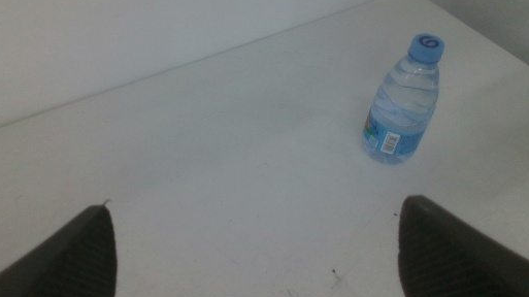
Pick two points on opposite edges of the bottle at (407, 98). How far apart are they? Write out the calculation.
Physical size: about 6.1 cm
Edges: (378, 87), (433, 109)
Size in pixels = sqrt((433 - 378)^2 + (109 - 87)^2) = 59 px
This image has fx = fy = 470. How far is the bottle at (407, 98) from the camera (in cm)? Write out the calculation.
Depth = focal length * physical size / size in pixels = 470 * 6.1 / 59 = 48.6 cm
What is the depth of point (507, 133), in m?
0.60
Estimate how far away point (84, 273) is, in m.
0.10
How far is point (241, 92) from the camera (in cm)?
63.9
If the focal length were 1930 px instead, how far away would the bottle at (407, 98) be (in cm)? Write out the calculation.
Depth = focal length * physical size / size in pixels = 1930 * 6.1 / 59 = 199.5 cm
